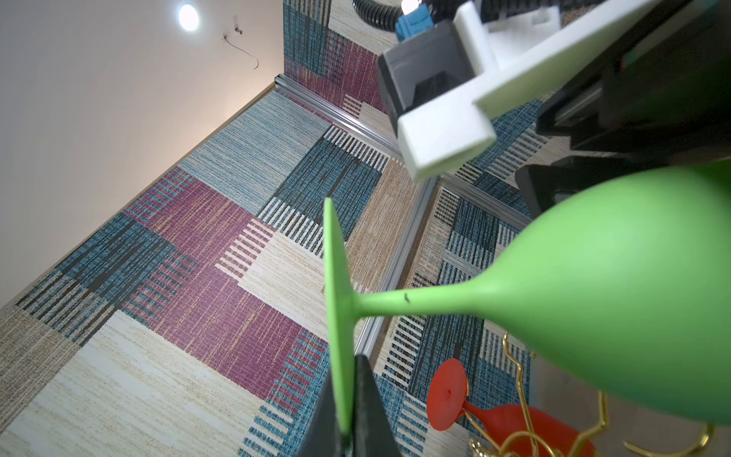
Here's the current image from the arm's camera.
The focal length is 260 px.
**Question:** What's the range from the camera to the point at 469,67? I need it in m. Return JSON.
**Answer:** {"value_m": 0.09}

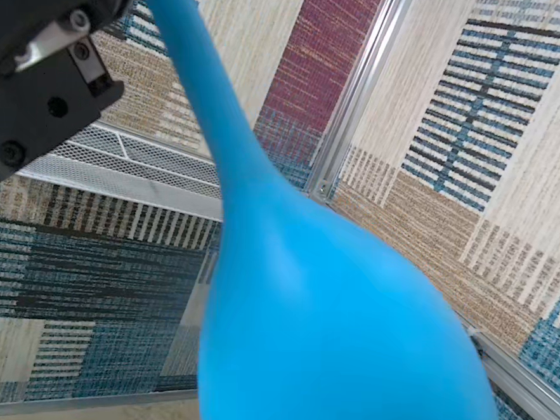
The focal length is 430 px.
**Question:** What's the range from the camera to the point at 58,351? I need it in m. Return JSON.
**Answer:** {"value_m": 0.69}

